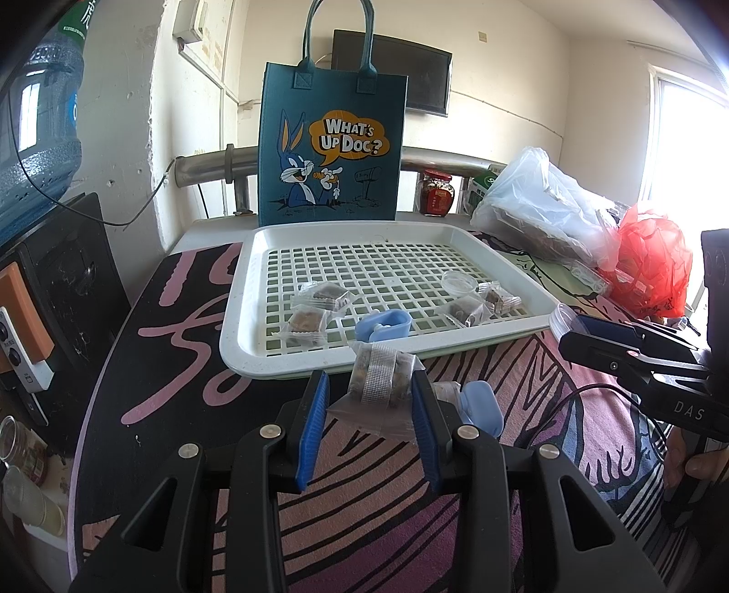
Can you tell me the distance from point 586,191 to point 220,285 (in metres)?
0.653

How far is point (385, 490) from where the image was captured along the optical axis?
13.2 centimetres

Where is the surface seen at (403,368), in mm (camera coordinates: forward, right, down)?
(114, 15, 26)

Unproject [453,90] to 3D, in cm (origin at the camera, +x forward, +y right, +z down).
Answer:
(138.0, 57.2, -142.1)

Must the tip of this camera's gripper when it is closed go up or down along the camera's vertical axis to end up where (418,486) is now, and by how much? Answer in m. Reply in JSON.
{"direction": "down", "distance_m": 0.068}

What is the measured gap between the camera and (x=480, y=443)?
2.71 inches

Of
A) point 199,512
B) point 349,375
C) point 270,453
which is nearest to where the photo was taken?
point 199,512

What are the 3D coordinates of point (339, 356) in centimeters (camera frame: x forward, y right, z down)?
(16.8, -1.6, 3.0)

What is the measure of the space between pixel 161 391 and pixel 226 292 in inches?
5.43

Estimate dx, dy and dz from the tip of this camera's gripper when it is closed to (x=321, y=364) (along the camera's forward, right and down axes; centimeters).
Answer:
(3.0, -2.6, 0.0)

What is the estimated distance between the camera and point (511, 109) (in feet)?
5.020

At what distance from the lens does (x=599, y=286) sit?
13.77 inches

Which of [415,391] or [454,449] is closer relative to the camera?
[454,449]

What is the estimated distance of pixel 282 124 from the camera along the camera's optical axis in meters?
0.375

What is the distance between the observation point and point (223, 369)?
19.1cm

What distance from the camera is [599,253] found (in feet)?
1.234

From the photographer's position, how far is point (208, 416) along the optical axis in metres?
0.156

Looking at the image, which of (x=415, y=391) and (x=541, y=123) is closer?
(x=415, y=391)

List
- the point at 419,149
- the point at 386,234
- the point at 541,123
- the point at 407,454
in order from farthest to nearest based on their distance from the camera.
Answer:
the point at 541,123, the point at 419,149, the point at 386,234, the point at 407,454

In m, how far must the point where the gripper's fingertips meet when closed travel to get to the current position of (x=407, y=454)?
0.065

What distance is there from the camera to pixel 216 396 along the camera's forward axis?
0.170 meters

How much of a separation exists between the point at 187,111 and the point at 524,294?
0.709 meters

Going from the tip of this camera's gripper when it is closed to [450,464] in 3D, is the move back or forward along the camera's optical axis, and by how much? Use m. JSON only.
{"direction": "back", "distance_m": 0.065}

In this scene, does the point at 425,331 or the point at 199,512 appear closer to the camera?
the point at 199,512

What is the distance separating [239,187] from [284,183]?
131 mm

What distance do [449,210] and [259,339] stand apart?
53.8 cm

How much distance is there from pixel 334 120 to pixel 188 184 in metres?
0.309
